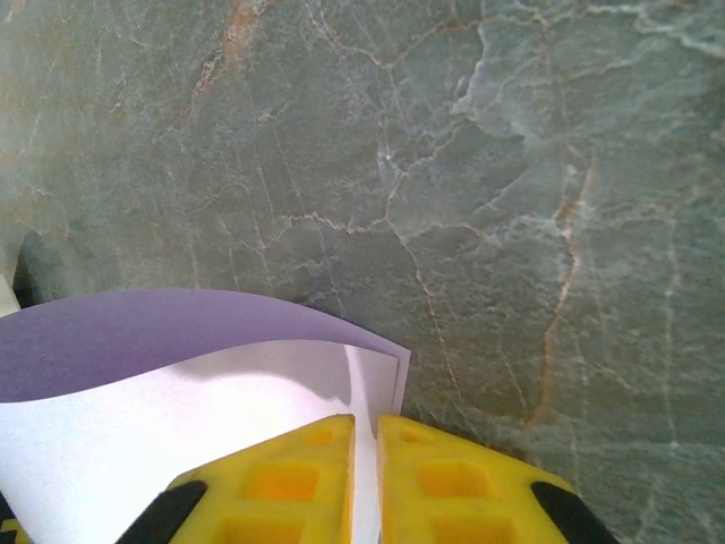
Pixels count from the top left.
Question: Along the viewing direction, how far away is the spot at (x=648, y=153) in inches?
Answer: approximately 2.2 in

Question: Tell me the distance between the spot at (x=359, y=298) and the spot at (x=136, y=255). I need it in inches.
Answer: approximately 4.2 in

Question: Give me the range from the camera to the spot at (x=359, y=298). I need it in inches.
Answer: approximately 3.6 in

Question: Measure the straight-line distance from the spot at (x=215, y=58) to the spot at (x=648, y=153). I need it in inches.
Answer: approximately 3.9 in

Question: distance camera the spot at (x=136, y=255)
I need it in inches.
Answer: approximately 6.3 in

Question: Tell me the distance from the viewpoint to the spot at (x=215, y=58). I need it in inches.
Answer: approximately 4.3 in

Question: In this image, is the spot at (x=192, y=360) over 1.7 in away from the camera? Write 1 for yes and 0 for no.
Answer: 1

